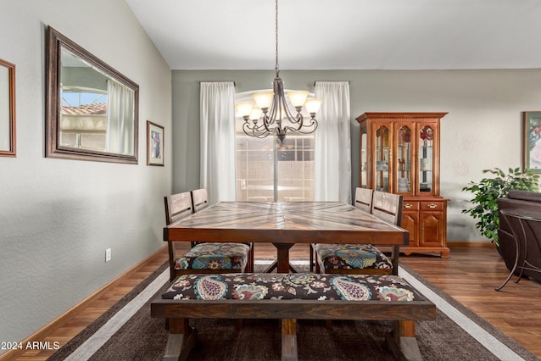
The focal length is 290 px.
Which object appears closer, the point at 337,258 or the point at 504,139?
the point at 337,258

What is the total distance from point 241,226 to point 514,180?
374cm

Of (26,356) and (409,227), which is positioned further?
(409,227)

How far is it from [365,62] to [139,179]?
325cm

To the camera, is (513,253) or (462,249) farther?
(462,249)

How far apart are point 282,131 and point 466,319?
1908 millimetres

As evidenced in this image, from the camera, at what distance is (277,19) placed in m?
2.94

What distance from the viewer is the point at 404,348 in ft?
4.60

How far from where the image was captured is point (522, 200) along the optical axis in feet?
8.94

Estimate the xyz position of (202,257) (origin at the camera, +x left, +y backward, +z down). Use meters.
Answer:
(0.45, -1.90, 0.51)

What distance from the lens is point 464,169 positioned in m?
4.13

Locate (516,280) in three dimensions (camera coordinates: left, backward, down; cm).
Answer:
(-236, -275, 95)

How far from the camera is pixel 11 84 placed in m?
1.53

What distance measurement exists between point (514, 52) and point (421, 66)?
3.42 ft

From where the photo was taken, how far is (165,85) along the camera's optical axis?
3955 mm

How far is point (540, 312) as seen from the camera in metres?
2.15

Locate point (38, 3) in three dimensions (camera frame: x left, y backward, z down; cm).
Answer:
(140, -173, -106)

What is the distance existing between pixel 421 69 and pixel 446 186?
5.61 ft

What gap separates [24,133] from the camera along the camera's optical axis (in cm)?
164

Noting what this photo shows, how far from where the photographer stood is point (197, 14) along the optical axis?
9.37 ft

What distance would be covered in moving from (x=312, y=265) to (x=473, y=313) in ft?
4.19

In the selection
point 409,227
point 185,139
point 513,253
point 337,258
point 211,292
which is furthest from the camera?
point 185,139

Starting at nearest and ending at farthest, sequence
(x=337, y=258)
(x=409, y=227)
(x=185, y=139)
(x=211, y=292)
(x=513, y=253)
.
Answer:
(x=211, y=292), (x=337, y=258), (x=513, y=253), (x=409, y=227), (x=185, y=139)
